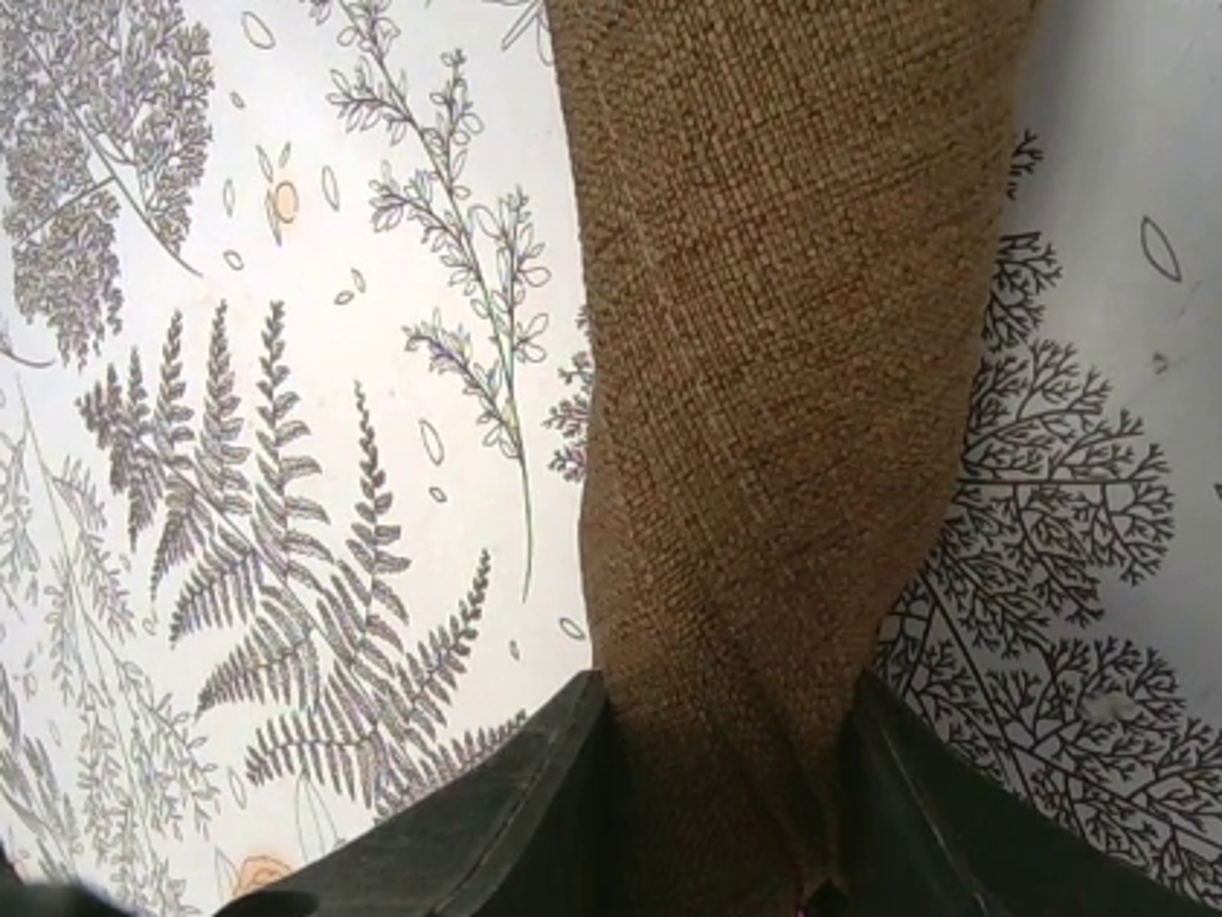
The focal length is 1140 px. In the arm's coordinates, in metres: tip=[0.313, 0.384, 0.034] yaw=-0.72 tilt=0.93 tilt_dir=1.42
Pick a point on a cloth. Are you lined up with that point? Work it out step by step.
Cloth: at (790, 21)
Going straight down, the gripper lands at: (795, 673)
Gap right in the picture: about 0.026 m
Gap up in the picture: about 0.072 m
Picture right, in the arm's axes = (cos(yaw), sin(yaw)) = (cos(-0.72), sin(-0.72)) = (0.752, -0.659)
Picture up, in the arm's axes = (-sin(yaw), cos(yaw)) = (0.659, 0.752)
Move = gap right * picture right + gap up * picture up = 0.026 * (0.752, -0.659) + 0.072 * (0.659, 0.752) = (0.067, 0.037) m
Target = tip + move = (0.313, 0.384) + (0.067, 0.037) = (0.380, 0.421) m
Length of the move = sqrt(0.067^2 + 0.037^2) = 0.077 m
Lined up (within 0.02 m)? 0.077 >= 0.02, so no
